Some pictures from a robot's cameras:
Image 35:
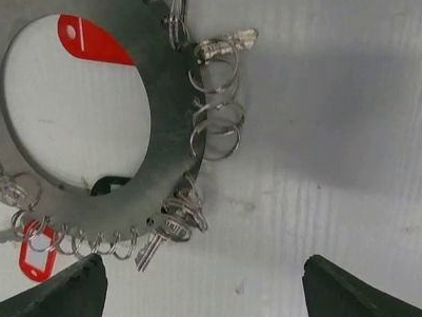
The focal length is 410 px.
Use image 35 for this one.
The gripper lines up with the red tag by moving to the left.
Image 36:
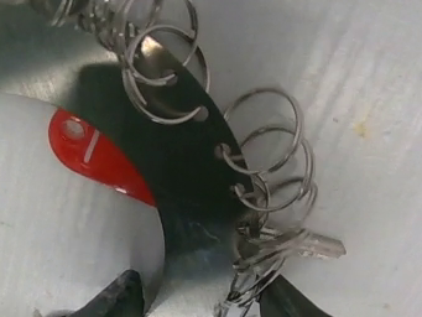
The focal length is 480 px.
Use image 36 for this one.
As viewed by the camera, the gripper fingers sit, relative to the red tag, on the right.
